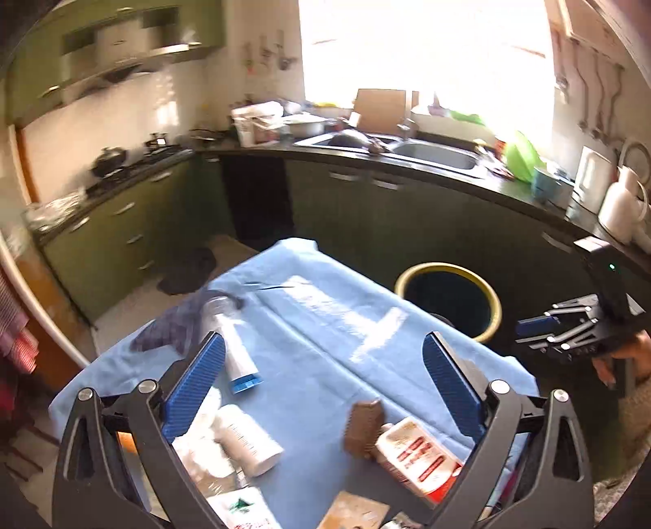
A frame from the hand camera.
[request] Tell me the distance between the camera and the red-and-white carton at (419,456).
Options: 13 cm | 18 cm
[reply] 18 cm
[request] What's the depth to the white pill bottle at (248,442)?
Options: 31 cm | 48 cm | 20 cm | 13 cm
[reply] 20 cm
[request] depth of the crumpled dark bag at (171,330)
Options: 53 cm | 36 cm
[reply] 36 cm
[request] The red-and-white carton at (419,456) and the crumpled dark bag at (171,330): distance?
Options: 57 cm | 40 cm
[reply] 40 cm
[request] is the blue cap at (246,383) behind the sink at (435,157) depth-wise
Options: Yes | No
[reply] No
[request] farther from camera: point (351,294) than the yellow-rimmed bin at (444,267)?
Options: Yes | No
[reply] No
